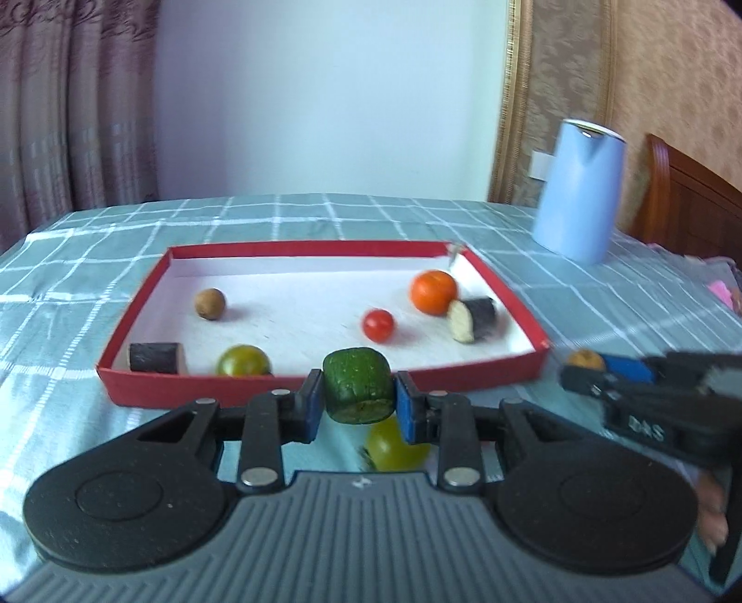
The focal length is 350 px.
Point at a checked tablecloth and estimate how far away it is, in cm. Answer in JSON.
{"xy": [70, 297], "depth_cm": 26.9}
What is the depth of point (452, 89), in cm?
95.3
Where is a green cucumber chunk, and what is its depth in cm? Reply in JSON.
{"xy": [357, 391], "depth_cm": 12.8}
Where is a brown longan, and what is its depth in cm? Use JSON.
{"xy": [210, 304], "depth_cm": 26.0}
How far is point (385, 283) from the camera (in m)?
0.349
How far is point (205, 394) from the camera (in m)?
0.180
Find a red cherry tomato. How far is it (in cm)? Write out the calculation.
Location: (378, 325)
Edges: (366, 313), (390, 337)
Apparent size = √((390 - 366)² + (337 - 313)²) = 34 px
Physical size ≈ 2.6 cm
Depth = focal length × physical size / apparent size = 350 × 2.6 / 34 = 26.8 cm
